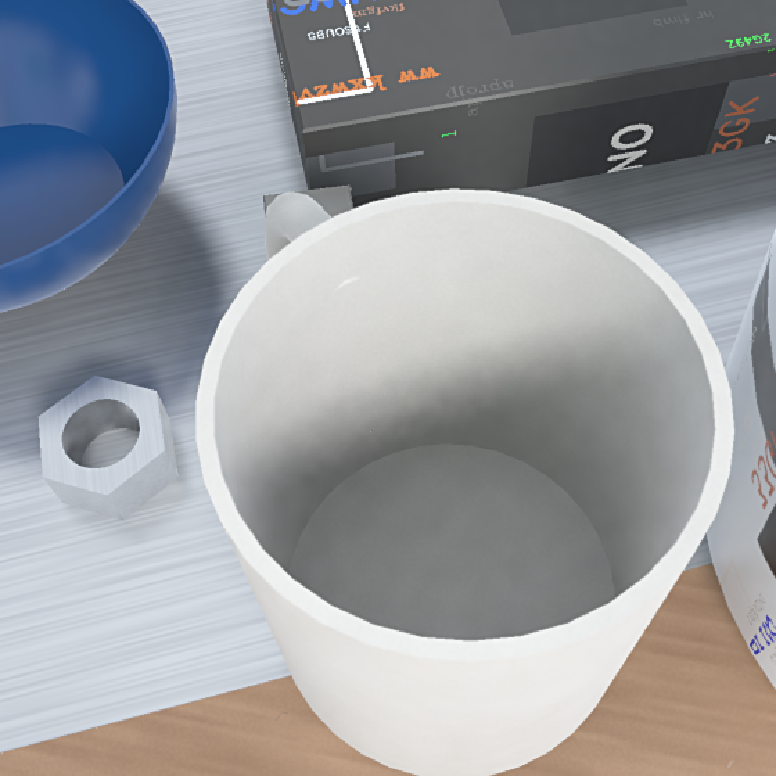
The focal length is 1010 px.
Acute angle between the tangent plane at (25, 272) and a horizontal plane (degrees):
84°
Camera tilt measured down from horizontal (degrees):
60°
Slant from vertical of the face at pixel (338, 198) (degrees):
90°
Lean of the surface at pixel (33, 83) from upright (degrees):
41°
